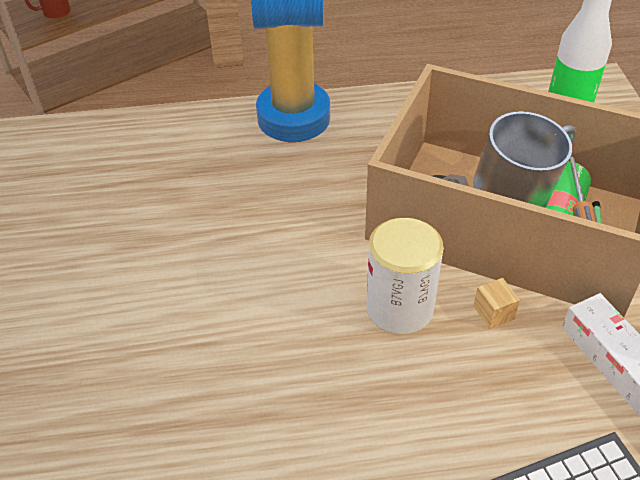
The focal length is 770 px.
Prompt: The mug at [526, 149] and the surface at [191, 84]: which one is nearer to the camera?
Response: The mug at [526, 149].

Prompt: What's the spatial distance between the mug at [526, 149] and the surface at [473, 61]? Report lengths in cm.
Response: 142.4 centimetres.

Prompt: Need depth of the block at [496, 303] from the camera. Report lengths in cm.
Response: 81.0 centimetres.

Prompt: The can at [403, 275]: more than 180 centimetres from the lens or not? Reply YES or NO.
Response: NO.

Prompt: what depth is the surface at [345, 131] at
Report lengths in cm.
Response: 105.6 centimetres.

